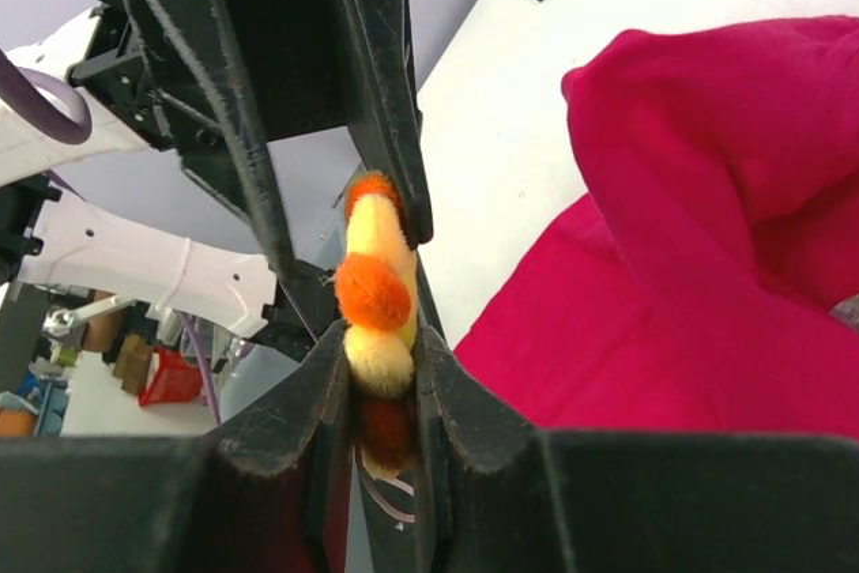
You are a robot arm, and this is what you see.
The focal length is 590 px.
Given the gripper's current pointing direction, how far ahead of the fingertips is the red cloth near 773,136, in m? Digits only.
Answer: 0.125
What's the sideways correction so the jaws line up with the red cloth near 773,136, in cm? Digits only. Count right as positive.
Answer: 17.0
